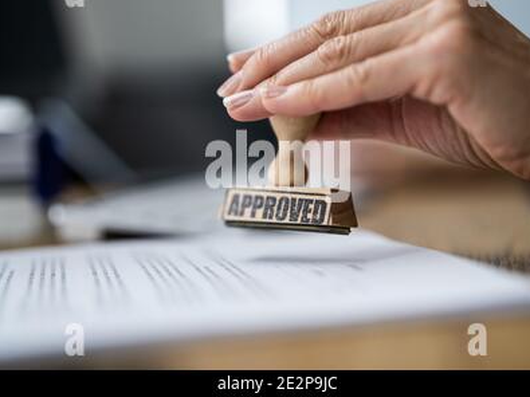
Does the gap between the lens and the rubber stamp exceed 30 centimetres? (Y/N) Y
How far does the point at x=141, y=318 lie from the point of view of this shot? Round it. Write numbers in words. thirty-eight centimetres
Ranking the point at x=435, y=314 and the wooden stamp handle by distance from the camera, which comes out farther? the wooden stamp handle
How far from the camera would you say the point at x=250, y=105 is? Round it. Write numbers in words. forty-seven centimetres
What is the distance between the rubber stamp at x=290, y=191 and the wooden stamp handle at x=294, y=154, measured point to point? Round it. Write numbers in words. three centimetres
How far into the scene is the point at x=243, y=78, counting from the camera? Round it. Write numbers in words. forty-eight centimetres
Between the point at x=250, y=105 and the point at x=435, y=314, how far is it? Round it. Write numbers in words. thirteen centimetres
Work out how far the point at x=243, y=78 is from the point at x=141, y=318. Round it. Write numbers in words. fourteen centimetres
